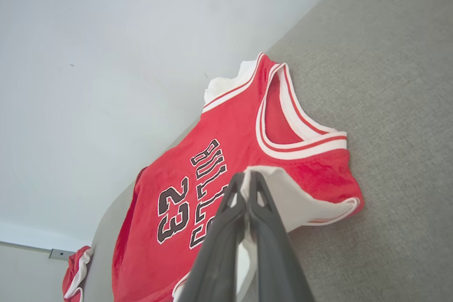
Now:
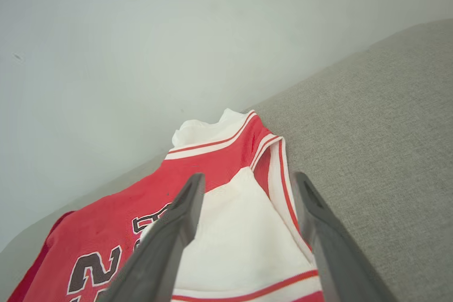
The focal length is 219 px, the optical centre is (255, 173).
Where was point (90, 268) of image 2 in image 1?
[169, 197]
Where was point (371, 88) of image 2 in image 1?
[355, 3]
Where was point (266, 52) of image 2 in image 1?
[267, 1]
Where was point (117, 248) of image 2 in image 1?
[184, 178]
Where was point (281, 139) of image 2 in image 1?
[284, 65]
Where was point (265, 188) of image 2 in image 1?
[279, 104]
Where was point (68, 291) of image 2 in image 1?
[159, 214]
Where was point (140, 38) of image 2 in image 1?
[159, 20]
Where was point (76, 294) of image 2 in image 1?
[165, 213]
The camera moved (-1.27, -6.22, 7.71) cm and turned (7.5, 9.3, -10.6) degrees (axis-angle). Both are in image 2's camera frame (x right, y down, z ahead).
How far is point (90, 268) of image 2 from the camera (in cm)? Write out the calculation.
Same point in image 1: (169, 197)
Lens distortion: too large to triangulate
Depth by eye ≈ 25.1 cm
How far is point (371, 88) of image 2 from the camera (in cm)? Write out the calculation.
Same point in image 1: (355, 3)
Lens distortion: too large to triangulate
Depth by eye ≈ 24.1 cm
